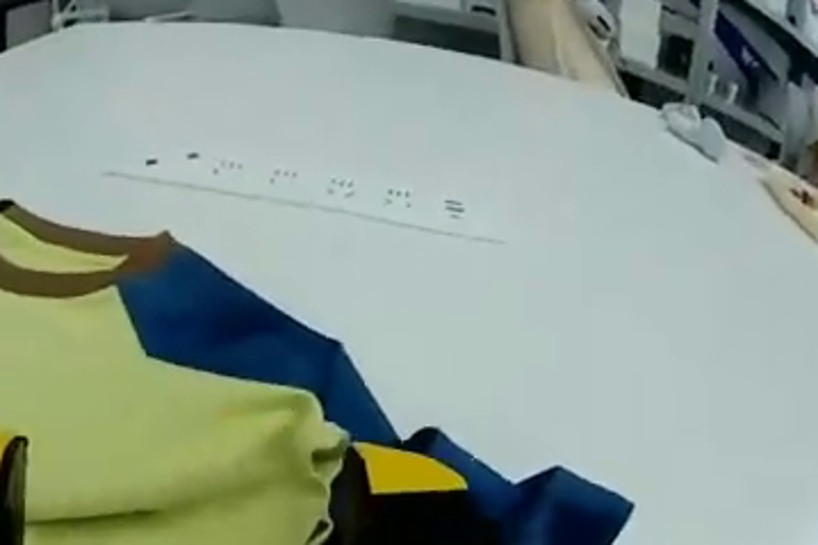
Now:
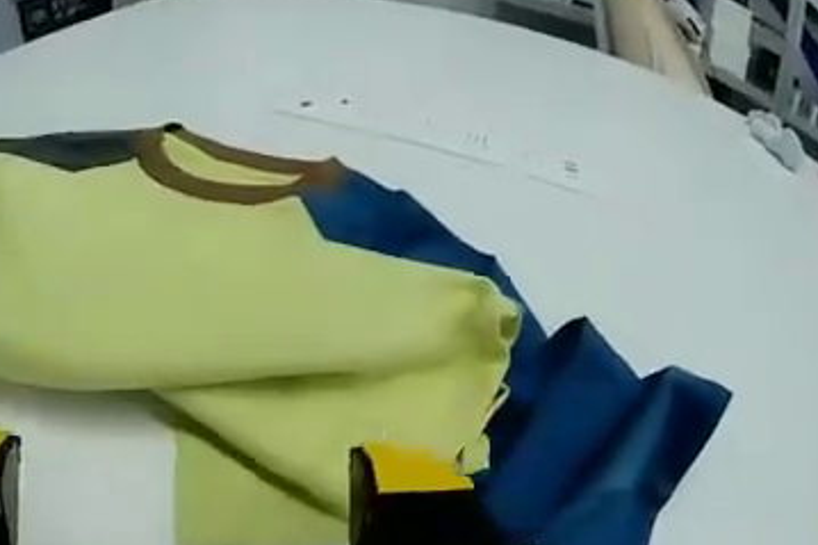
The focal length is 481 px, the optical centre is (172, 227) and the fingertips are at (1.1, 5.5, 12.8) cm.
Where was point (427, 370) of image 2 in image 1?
[238, 507]
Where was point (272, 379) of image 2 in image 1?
[76, 519]
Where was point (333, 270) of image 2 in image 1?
[145, 379]
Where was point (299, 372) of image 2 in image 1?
[103, 511]
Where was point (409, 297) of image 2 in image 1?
[220, 418]
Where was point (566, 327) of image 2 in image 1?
[412, 443]
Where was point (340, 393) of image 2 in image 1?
[146, 535]
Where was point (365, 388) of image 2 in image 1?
[172, 529]
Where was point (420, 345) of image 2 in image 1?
[231, 477]
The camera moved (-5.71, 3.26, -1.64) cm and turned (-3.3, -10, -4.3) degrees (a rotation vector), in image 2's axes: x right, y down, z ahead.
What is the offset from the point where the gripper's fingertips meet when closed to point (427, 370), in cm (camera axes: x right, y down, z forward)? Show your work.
In image 1: (238, 507)
Lens distortion: too large to triangulate
Depth ~ 15.5 cm
Right of the camera ~ 9.4 cm
Down from the camera ~ 5.3 cm
From the fingertips = (right, down, depth) - fingertips = (9.4, 5.3, 15.5) - (1.1, 5.5, 12.8) = (8.3, -0.2, 2.7) cm
Between the fingers? no
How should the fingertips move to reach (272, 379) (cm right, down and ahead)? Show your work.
In image 1: (76, 519)
Lens distortion: too large to triangulate
Depth ~ 16.8 cm
Right of the camera ~ 3.7 cm
Down from the camera ~ 5.6 cm
From the fingertips = (right, down, depth) - fingertips = (3.7, 5.6, 16.8) - (1.1, 5.5, 12.8) = (2.6, 0.1, 4.0) cm
Between the fingers? no
